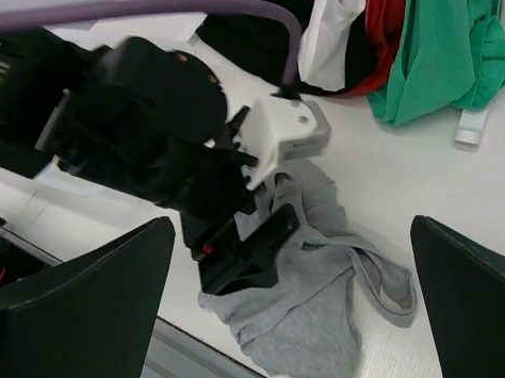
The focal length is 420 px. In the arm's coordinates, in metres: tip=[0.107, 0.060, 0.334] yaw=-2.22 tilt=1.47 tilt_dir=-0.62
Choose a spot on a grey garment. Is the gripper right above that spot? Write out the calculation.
Grey garment: at (294, 327)
Where the gripper would land: (373, 369)
Offset right in the picture ≈ -0.072 m
Offset up in the picture ≈ 0.037 m
Picture right, in the arm's axes = (cos(yaw), sin(yaw)) = (cos(-2.22), sin(-2.22)) = (-0.605, -0.797)
Picture up, in the arm's axes = (-sin(yaw), cos(yaw)) = (0.797, -0.605)
Move = offset right * picture right + offset up * picture up = -0.072 * (-0.605, -0.797) + 0.037 * (0.797, -0.605) = (0.073, 0.035) m
New position = tip + move = (0.107, 0.060) + (0.073, 0.035) = (0.180, 0.095) m
Length of the move = sqrt(0.073^2 + 0.035^2) = 0.081 m
Lined up (within 0.02 m)? 0.081 >= 0.02, so no
